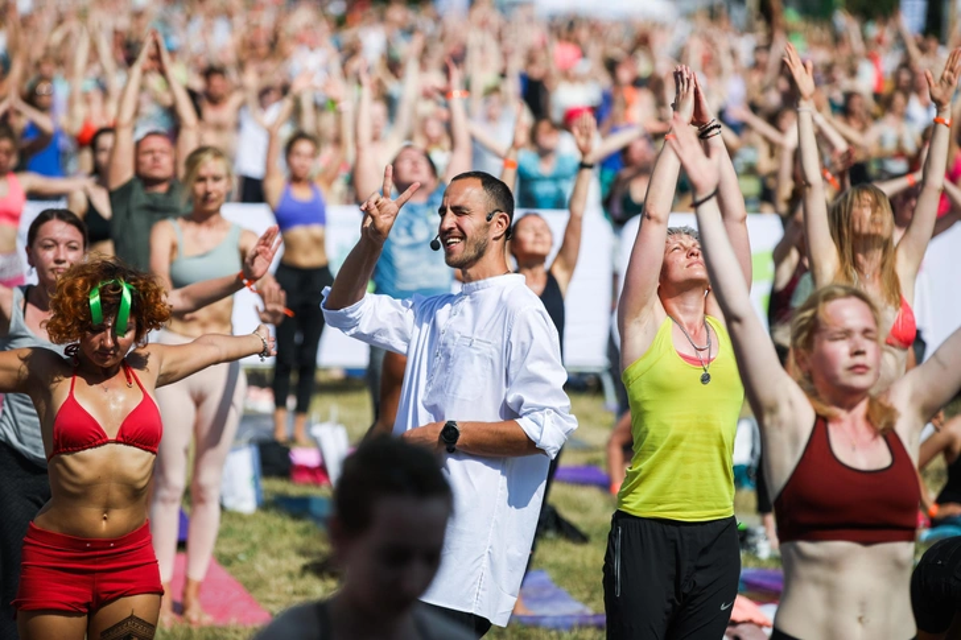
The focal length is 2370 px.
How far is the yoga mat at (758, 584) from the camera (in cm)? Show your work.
Edge pixels: (739, 584), (783, 584)
Real span ~ 25.3 cm
Span in the image = 783 - 739 = 44 px
Depth = focal length * real span / span in the image = 2370 * 25.3 / 44 = 1362.8 cm
